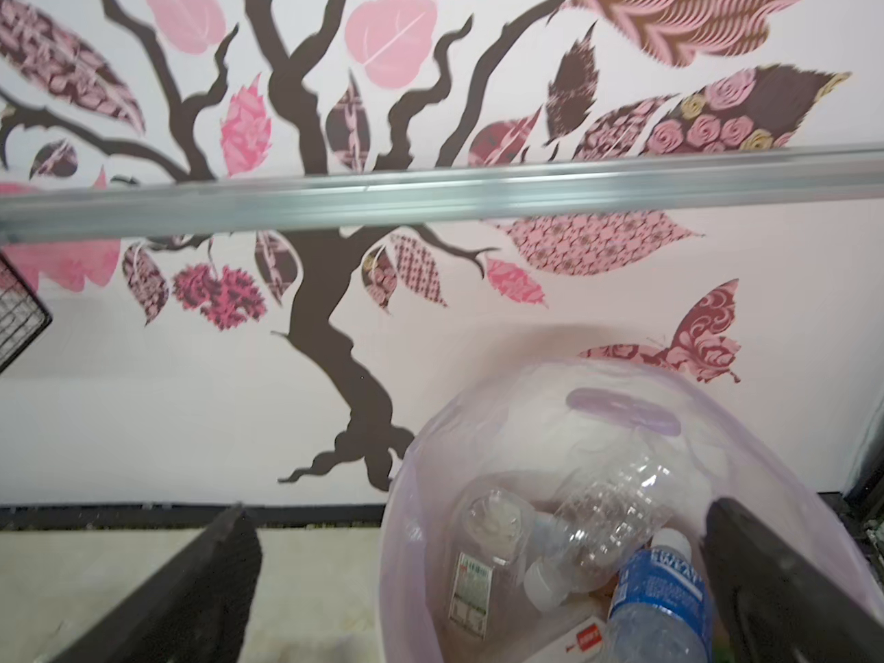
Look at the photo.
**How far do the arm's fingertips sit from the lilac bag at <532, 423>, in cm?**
about 30.5 centimetres

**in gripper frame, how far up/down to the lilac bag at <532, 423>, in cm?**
down 19.5 centimetres

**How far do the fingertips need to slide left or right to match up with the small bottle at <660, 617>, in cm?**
right 11.8 centimetres

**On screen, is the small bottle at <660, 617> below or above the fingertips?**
below

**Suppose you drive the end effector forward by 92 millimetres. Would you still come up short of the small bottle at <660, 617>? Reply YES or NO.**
YES

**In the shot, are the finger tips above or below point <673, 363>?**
below

